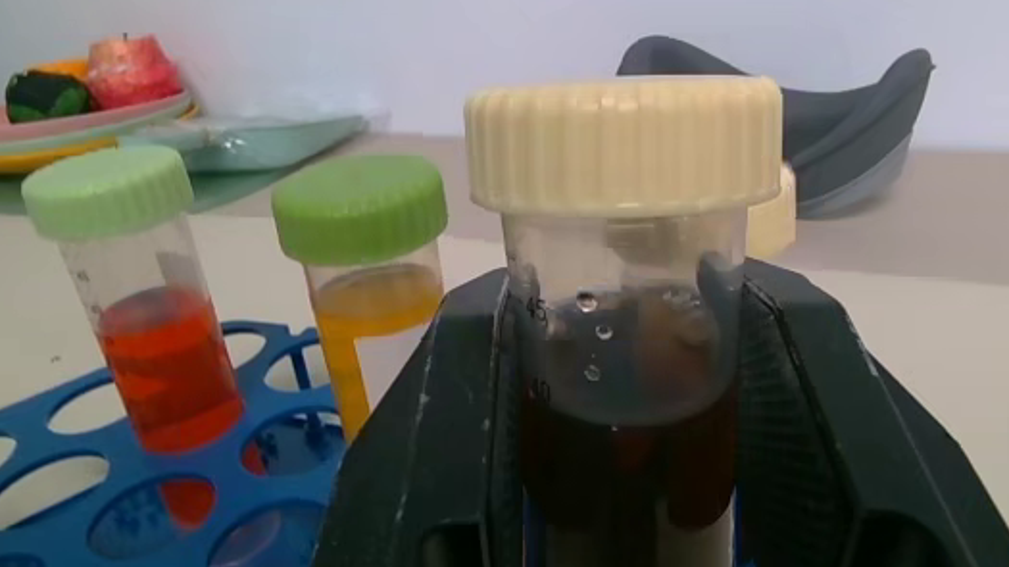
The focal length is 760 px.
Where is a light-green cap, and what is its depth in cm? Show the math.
Pixel: (364, 208)
Edge pixels: (276, 217), (444, 202)
Apparent size = sqrt((444 - 276)^2 + (217 - 202)^2) = 169 px
True size: about 3.1 cm
Depth = focal length * true size / apparent size = 760 * 3.1 / 169 = 13.9 cm
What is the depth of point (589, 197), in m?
0.069
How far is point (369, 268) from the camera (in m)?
0.140
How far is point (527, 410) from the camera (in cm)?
7.8
